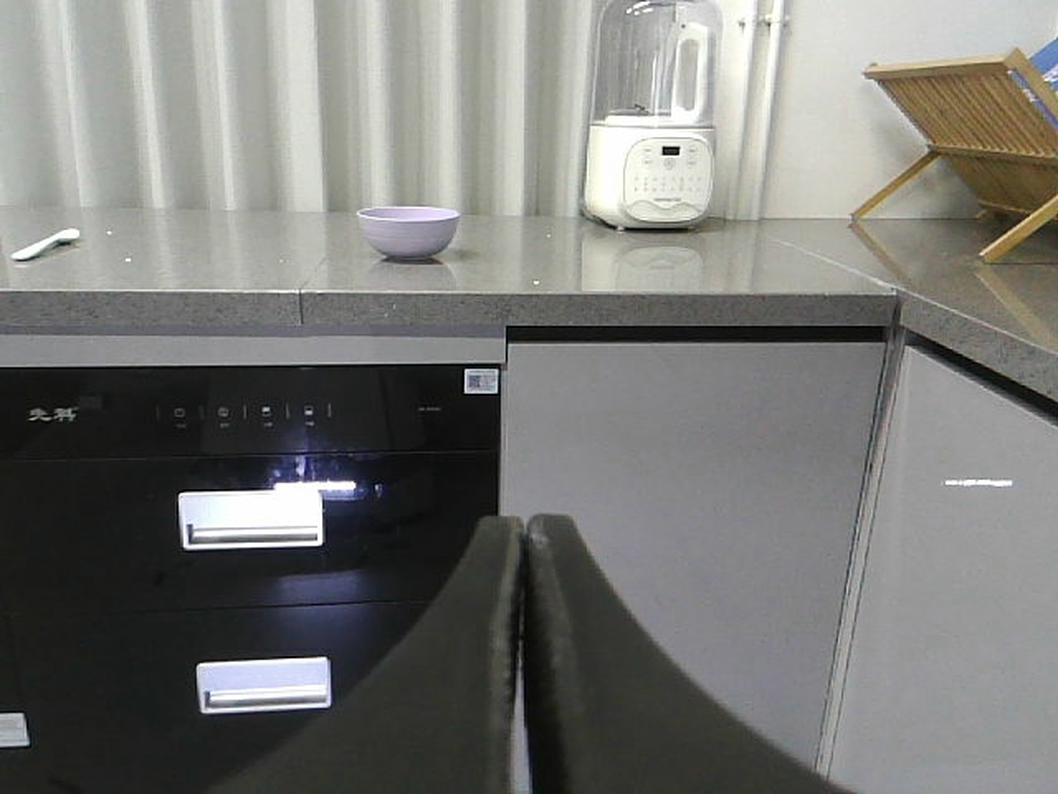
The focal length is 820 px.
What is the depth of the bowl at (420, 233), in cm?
100.0
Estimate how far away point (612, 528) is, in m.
0.99
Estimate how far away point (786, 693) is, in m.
1.16
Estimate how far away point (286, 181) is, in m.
1.52
